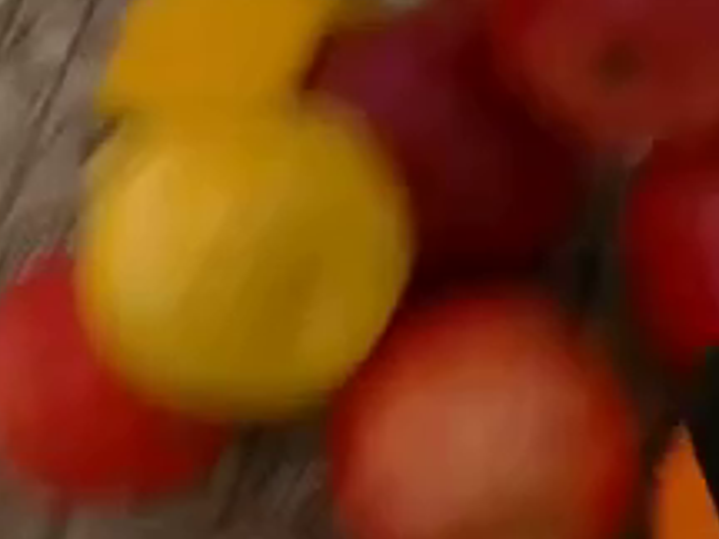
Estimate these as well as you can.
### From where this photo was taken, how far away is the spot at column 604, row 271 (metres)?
0.328 m

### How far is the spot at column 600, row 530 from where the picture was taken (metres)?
0.265 m

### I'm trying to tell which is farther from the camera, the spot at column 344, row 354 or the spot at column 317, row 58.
the spot at column 317, row 58

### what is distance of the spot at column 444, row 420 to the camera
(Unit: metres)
0.257 m

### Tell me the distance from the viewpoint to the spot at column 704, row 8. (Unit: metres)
0.221 m

